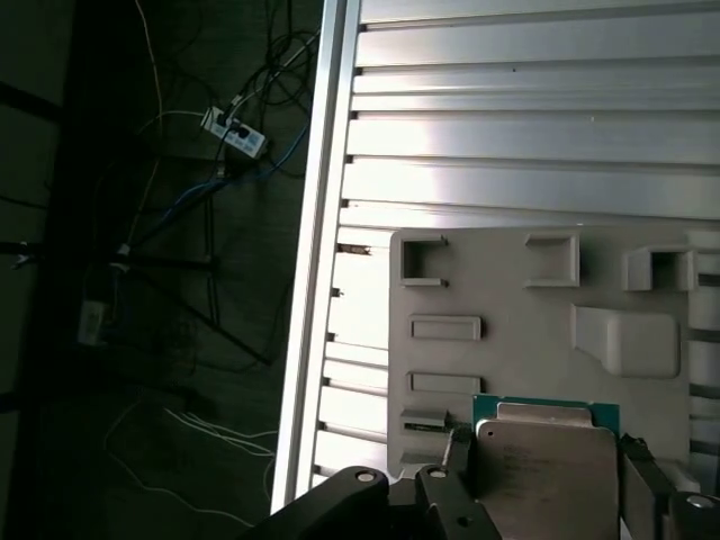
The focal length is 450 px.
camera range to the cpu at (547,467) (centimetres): 14.8
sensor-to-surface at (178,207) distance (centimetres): 133.4
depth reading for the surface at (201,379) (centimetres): 126.0
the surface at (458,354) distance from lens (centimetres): 33.9
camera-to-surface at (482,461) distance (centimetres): 15.5
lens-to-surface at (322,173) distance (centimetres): 38.7
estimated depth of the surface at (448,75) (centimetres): 36.5
